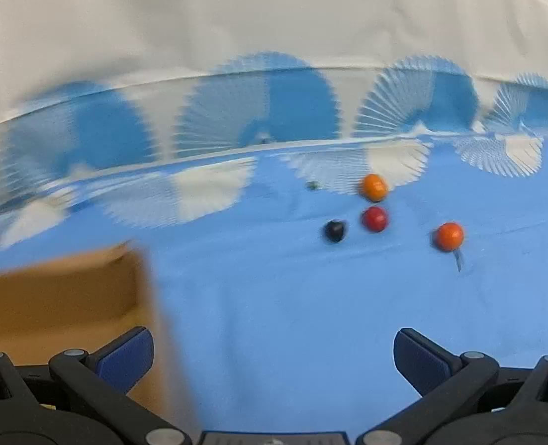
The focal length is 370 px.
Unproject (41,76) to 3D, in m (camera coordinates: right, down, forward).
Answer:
(-0.338, -0.217, 0.430)

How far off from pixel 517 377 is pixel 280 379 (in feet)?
0.955

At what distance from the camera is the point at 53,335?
13.34 inches

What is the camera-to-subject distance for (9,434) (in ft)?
0.157

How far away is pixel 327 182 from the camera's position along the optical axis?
1.772 feet

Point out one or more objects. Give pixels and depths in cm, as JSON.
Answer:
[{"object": "counter", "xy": [286, 307], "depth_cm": 40.0}, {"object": "cardboard box", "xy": [27, 301], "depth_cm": 30.5}]

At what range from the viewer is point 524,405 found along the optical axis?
5.9 centimetres

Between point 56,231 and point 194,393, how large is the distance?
33.9 cm

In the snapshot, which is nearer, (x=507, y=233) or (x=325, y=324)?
(x=325, y=324)

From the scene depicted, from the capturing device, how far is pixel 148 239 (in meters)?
0.475

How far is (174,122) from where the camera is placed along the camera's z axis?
0.530m

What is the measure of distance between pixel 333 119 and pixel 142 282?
0.433 metres

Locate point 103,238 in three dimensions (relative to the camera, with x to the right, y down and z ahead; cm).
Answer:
(-24.1, 2.0, 48.3)

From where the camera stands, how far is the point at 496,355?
1.112ft

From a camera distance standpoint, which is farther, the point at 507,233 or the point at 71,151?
the point at 71,151

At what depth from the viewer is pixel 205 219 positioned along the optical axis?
494mm

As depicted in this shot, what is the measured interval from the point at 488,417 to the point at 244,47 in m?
0.538
